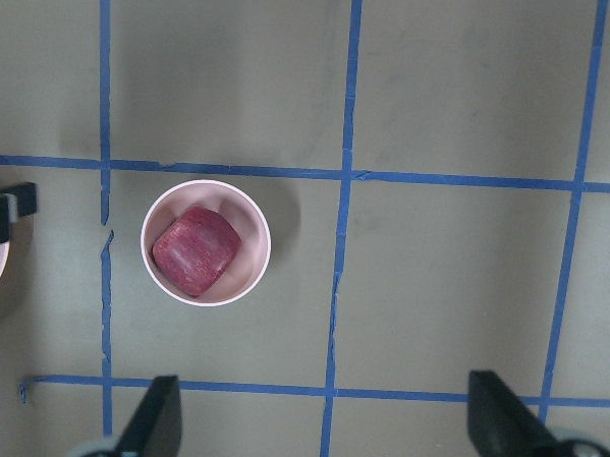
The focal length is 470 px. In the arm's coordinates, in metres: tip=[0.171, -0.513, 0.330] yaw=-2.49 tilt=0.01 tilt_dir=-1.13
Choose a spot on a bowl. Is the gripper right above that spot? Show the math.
Bowl: at (217, 196)
Spot straight below the gripper: (300, 238)
Error right in the picture ≈ -0.083 m
Error up in the picture ≈ 0.047 m
Picture right, in the arm's axes = (cos(yaw), sin(yaw)) = (cos(-2.49), sin(-2.49)) = (-0.795, -0.606)
Picture up, in the arm's axes = (-sin(yaw), cos(yaw)) = (0.606, -0.795)
Move = error right * picture right + error up * picture up = -0.083 * (-0.795, -0.606) + 0.047 * (0.606, -0.795) = (0.094, 0.013) m
New position = tip + move = (0.171, -0.513) + (0.094, 0.013) = (0.265, -0.500) m
Length of the move = sqrt(0.094^2 + 0.013^2) = 0.095 m
Lined up (within 0.02 m)? 0.095 >= 0.02, so no
